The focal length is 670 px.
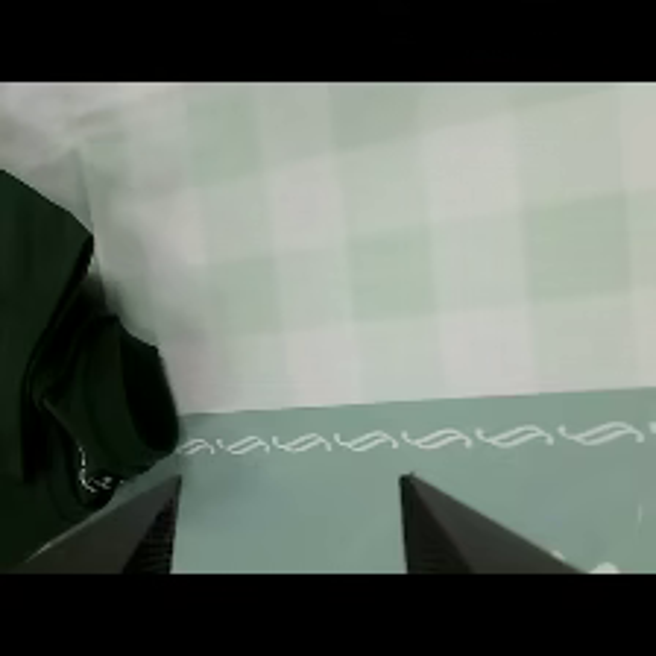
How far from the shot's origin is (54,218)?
355mm

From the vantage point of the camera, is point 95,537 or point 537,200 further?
point 537,200

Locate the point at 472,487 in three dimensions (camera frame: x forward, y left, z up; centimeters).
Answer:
(32.7, -9.2, -6.0)

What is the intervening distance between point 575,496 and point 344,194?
179 millimetres

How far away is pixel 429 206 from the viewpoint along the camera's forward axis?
315 millimetres

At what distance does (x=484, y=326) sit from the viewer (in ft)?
1.028

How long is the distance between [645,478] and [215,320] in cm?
22.4

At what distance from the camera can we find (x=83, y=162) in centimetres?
39.3

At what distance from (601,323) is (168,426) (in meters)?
0.232

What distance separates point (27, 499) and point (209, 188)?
217mm

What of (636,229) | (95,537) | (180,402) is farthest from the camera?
(180,402)

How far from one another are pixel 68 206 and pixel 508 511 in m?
0.299

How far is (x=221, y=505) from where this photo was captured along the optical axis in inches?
15.48

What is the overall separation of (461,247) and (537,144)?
0.053 m

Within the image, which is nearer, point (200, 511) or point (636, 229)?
point (636, 229)

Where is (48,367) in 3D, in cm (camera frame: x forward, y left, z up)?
(37.2, 13.1, -0.2)

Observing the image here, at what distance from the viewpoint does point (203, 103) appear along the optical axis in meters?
0.354

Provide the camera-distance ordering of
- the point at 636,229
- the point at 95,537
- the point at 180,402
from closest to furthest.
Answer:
the point at 95,537
the point at 636,229
the point at 180,402

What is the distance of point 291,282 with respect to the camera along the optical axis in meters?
0.350

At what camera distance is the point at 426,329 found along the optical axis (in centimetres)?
32.5

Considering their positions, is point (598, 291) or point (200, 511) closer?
point (598, 291)

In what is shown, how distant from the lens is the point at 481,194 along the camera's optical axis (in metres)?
0.304

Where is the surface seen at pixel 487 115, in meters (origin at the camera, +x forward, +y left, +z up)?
(0.298, -0.090, 0.110)
